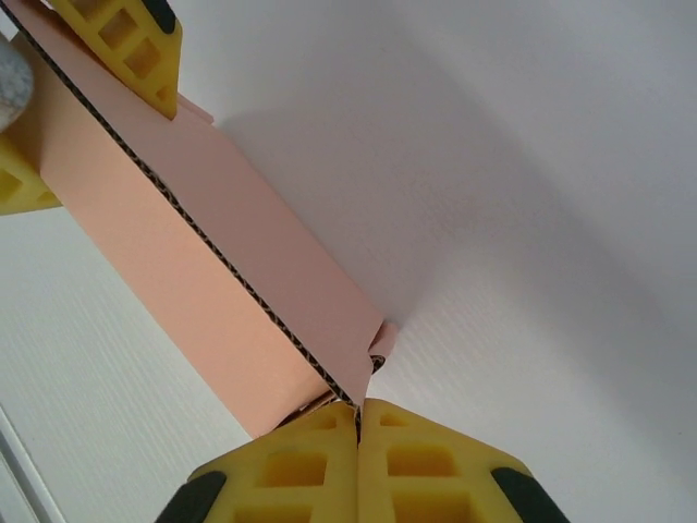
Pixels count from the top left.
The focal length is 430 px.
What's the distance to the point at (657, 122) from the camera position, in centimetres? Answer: The point at (657, 122) sits about 18.8 cm away.
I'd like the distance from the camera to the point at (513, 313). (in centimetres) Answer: The point at (513, 313) sits about 19.8 cm away.
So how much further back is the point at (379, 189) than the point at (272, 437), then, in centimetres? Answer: Something like 14.0 cm.
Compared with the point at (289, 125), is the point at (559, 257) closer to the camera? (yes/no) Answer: yes
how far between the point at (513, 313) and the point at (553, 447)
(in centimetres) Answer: That's roughly 6.3 cm.
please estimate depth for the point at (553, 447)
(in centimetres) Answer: Looks like 19.2 cm.
